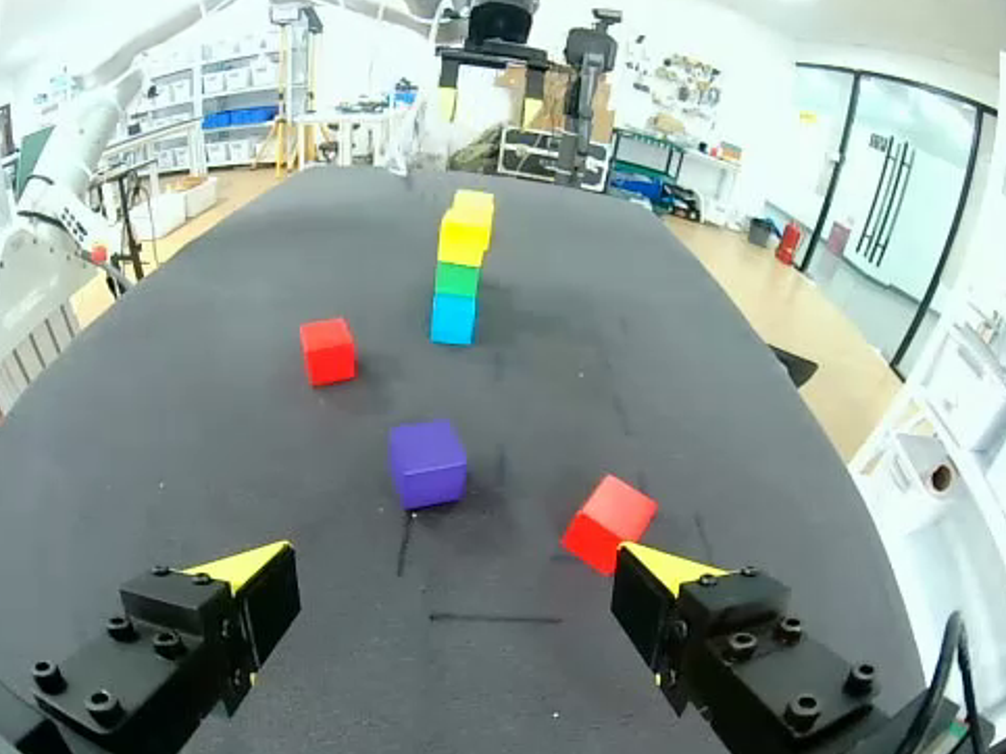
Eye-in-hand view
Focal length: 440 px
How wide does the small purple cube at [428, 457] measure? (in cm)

~3.4 cm

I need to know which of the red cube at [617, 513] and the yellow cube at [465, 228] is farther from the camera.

the yellow cube

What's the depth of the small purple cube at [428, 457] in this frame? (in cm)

~19.8 cm

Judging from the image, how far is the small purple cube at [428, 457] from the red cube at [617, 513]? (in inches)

~3.5 in

